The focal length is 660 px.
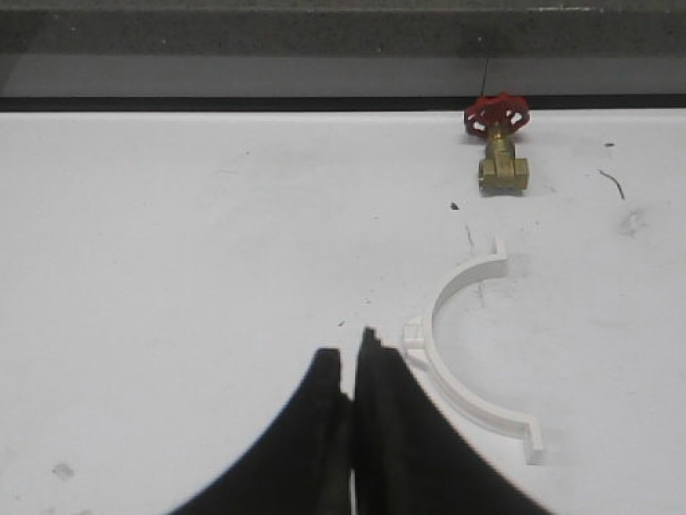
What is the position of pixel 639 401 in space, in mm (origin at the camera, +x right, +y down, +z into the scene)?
(175, 85, 389)

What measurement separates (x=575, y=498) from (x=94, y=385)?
0.284 m

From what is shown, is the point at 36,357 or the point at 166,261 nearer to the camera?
the point at 36,357

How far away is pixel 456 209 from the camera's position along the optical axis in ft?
1.604

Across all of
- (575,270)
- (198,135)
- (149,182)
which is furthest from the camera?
(198,135)

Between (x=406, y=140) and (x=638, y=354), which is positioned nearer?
(x=638, y=354)

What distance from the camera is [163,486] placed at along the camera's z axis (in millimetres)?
368

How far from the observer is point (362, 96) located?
561mm

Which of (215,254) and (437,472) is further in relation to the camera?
(215,254)

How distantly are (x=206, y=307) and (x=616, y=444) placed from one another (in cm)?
26.4

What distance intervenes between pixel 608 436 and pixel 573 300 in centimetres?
9.4

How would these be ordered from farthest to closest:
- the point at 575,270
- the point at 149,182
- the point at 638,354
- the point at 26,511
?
the point at 149,182 > the point at 575,270 > the point at 638,354 > the point at 26,511

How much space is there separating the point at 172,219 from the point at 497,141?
0.250 m

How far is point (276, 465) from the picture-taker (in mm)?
81

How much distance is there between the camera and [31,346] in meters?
0.426

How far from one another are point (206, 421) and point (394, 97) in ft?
1.039

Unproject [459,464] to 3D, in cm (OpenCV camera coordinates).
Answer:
(1.4, 2.6, 8.2)

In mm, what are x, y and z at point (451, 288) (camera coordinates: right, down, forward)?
(72, 21, 438)

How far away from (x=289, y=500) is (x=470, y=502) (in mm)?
20

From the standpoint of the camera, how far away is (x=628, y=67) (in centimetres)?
53.0

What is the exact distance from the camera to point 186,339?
1.396 ft

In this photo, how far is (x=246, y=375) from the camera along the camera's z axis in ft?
1.339

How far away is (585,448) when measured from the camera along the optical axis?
1.223ft
